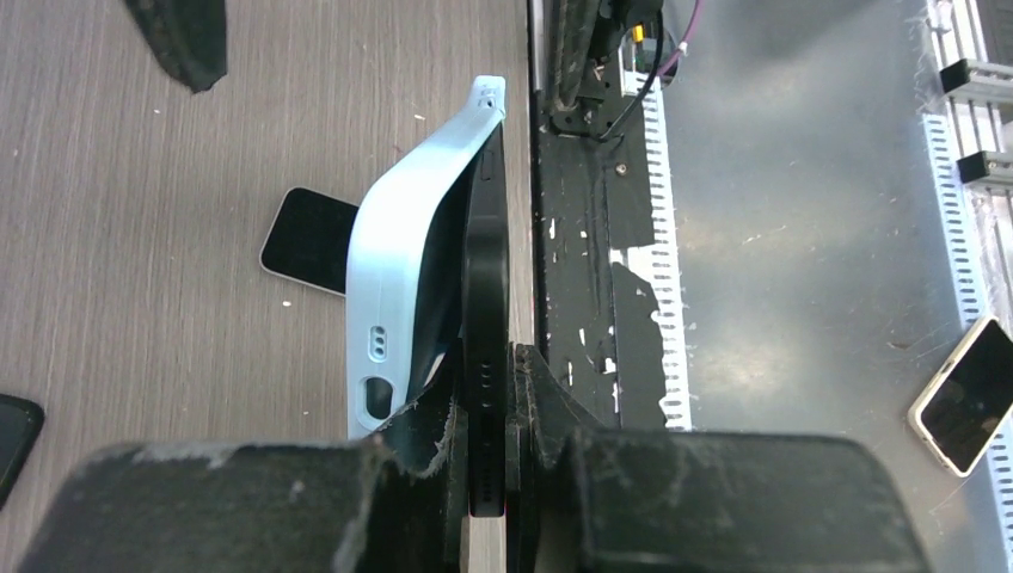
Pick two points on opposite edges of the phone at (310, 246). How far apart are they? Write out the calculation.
Actual size ≈ 7.0 cm
Opposite edges: (299, 282), (328, 196)
Size in the image = √((328 - 299)² + (282 - 196)²) = 91 px
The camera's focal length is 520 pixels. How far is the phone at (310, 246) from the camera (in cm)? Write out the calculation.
Depth = focal length · actual size / size in the image = 520 · 7.0 / 91 = 40.0 cm
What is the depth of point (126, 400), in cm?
34.3
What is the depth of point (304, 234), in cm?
38.6
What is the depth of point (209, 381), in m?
0.358
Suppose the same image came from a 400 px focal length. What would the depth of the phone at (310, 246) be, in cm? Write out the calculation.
Depth = focal length · actual size / size in the image = 400 · 7.0 / 91 = 30.8 cm
